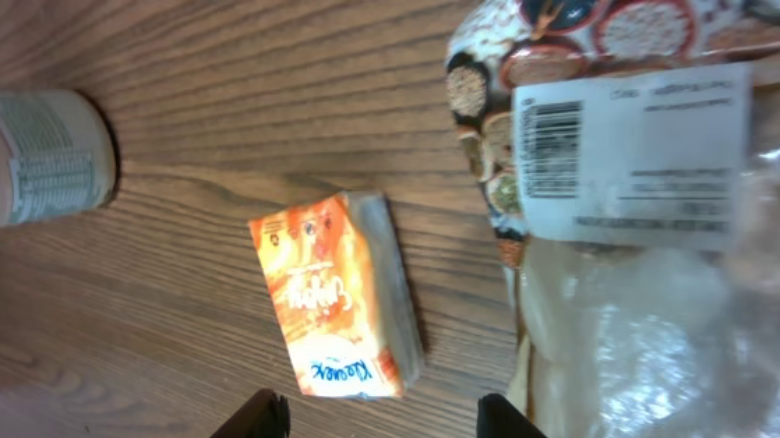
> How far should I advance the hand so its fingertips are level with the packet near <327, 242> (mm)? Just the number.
75
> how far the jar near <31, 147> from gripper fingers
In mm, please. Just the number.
213
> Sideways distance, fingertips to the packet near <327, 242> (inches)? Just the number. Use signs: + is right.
-0.9
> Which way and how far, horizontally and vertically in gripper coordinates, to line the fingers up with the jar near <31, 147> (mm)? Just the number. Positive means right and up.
(-165, 29)
